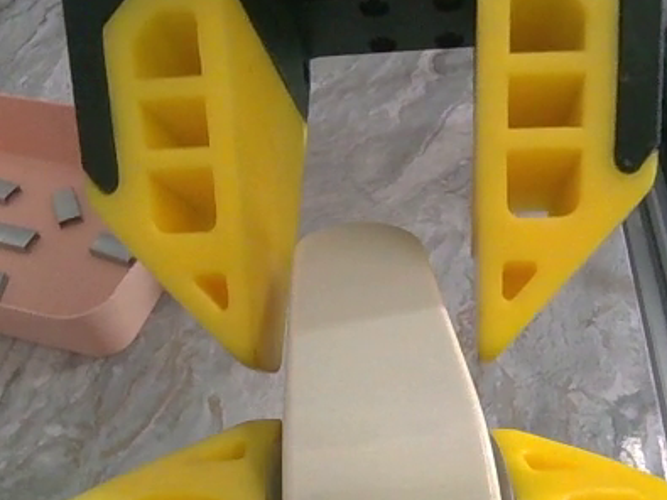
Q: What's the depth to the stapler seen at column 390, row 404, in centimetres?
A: Roughly 7 centimetres
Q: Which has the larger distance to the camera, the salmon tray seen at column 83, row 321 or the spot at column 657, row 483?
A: The salmon tray seen at column 83, row 321
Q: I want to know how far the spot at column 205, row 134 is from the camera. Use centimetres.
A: Roughly 11 centimetres
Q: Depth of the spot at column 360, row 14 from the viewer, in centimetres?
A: Roughly 14 centimetres
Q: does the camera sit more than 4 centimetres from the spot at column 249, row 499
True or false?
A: True
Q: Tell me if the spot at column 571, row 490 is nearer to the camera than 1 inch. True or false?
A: False
